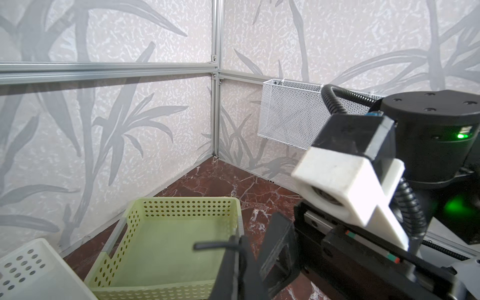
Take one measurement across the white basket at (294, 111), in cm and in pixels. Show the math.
Physical span ≈ 20.4 cm
Opposite edges: (290, 145), (299, 82)
Apparent span = √((299 − 290)² + (145 − 82)²) = 64 px
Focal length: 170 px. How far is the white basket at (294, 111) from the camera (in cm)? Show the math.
Distance = focal length × physical span / apparent span = 170 × 20.4 / 64 = 54.2 cm
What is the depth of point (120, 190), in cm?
52.4
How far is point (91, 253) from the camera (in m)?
0.416
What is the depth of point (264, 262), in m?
0.128
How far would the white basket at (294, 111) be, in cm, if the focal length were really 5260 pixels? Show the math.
Distance = focal length × physical span / apparent span = 5260 × 20.4 / 64 = 1676.6 cm
